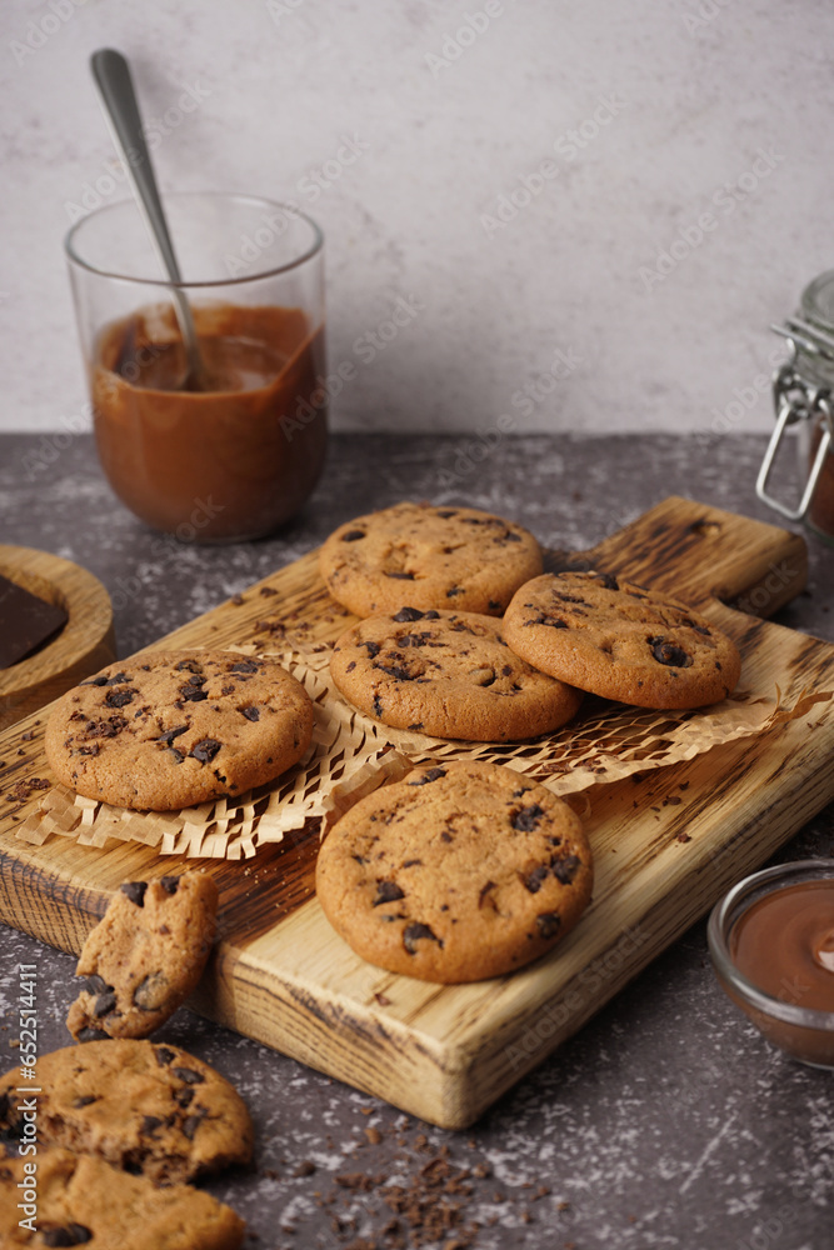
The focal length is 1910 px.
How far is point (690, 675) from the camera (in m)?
0.535
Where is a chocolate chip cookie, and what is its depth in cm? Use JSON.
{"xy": [454, 874], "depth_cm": 47.6}
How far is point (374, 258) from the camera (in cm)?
71.9
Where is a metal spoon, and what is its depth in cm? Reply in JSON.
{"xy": [145, 193], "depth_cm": 65.3}
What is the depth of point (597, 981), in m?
0.479
